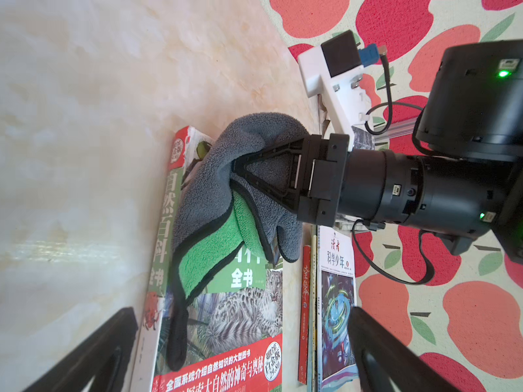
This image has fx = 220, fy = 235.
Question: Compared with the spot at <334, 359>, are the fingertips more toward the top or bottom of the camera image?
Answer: top

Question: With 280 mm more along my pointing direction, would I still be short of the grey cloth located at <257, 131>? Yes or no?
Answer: no

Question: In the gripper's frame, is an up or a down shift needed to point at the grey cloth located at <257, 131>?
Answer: up

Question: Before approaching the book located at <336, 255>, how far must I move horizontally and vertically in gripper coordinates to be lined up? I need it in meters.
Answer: 0.197 m right, 0.229 m down

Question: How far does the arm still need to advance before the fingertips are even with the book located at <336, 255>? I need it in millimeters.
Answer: around 291 mm

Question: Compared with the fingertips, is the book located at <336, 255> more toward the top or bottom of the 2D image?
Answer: top

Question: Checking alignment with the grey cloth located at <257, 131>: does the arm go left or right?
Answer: right

